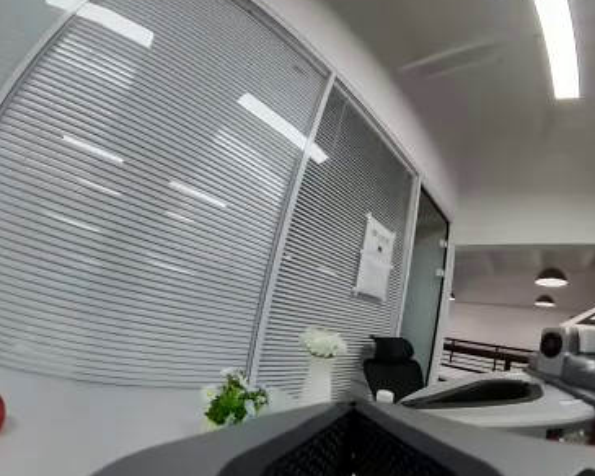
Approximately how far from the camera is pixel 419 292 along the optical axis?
2.12 meters

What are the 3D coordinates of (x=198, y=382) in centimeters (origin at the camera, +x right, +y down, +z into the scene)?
(-38.6, 50.8, 80.5)

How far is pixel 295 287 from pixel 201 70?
99.9 centimetres

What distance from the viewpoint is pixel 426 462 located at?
0.05 metres

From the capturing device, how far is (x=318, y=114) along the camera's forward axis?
1274mm

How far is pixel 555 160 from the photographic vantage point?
1.85 metres

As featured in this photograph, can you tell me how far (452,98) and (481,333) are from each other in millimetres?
4356

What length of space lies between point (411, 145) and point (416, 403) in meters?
2.24

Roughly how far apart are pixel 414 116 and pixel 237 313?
7.348 feet

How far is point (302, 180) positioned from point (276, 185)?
6.06 inches

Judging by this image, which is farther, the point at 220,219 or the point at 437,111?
the point at 437,111

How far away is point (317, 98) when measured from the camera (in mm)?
1314

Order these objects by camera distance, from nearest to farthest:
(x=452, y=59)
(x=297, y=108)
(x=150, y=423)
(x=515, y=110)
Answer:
(x=150, y=423), (x=297, y=108), (x=452, y=59), (x=515, y=110)

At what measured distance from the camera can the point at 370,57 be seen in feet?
5.52

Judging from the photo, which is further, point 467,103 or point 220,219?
point 467,103

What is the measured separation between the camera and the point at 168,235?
82.7 centimetres

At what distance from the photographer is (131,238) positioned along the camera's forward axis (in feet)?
2.47

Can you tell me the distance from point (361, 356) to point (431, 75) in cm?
246.7

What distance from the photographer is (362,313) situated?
1391mm

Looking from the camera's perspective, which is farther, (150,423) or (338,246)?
(338,246)

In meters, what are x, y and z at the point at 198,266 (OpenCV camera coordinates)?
(-0.356, 0.094, 0.875)

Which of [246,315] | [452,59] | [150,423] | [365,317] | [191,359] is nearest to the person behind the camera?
[150,423]

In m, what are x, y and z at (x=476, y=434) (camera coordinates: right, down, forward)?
(0.056, 0.063, 0.050)
